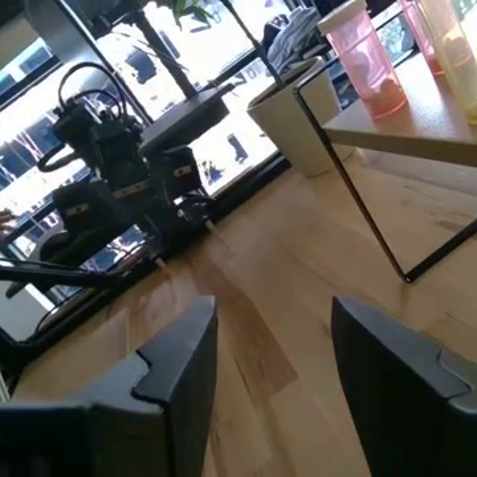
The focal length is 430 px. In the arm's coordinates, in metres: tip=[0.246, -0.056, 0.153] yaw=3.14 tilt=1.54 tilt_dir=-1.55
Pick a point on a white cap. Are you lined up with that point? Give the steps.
White cap: pixel (327, 25)
Going straight down, the gripper lands: below the picture
Offset right in the picture ≈ 0.071 m
Offset up in the picture ≈ 0.156 m
Picture right, in the arm's axes = (cos(yaw), sin(yaw)) = (cos(3.14), sin(3.14)) = (-1.000, 0.002)
Picture up, in the arm's axes = (-sin(yaw), cos(yaw)) = (-0.002, -1.000)
Move = offset right × picture right + offset up × picture up = 0.071 × (-1.000, 0.002) + 0.156 × (-0.002, -1.000) = (-0.071, -0.156) m
Goal = tip + move = (0.246, -0.056) + (-0.071, -0.156) = (0.175, -0.212) m
Length of the move = √((-0.071)² + (-0.156)²) = 0.171 m
Lined up (within 0.02 m)? 0.171 ≥ 0.02, so no
